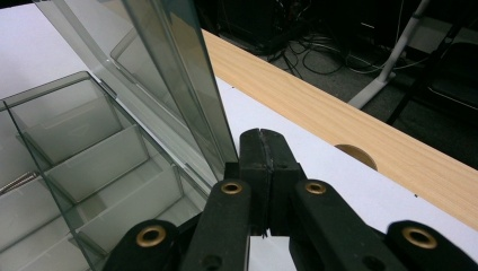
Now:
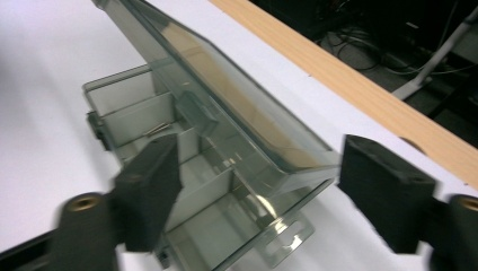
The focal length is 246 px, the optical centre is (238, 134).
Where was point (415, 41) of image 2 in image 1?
[374, 40]
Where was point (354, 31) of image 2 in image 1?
[315, 37]
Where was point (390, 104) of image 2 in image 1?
[332, 107]
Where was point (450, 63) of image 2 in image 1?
[409, 57]
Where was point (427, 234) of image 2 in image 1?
on the gripper
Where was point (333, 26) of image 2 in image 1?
[293, 35]
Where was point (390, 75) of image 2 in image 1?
[356, 75]
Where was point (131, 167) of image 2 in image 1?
on the gripper
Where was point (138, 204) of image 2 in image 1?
on the gripper
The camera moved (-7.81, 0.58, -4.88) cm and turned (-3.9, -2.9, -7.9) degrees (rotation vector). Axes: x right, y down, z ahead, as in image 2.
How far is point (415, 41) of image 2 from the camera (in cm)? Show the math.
In image 1: (374, 40)
Lens distortion: small
Without the rotation = (374, 40) rotated by (3.9, 2.9, 7.9) degrees = (408, 39)
Disparity in x = 408 − 415 = -7 px, too small to triangulate
Depth by eye ≈ 154.6 cm
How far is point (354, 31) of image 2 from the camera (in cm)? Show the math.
In image 1: (315, 37)
Lens distortion: small
Without the rotation = (315, 37) rotated by (3.9, 2.9, 7.9) degrees = (346, 28)
Disparity in x = 346 − 354 = -8 px, too small to triangulate
Depth by eye ≈ 168.3 cm
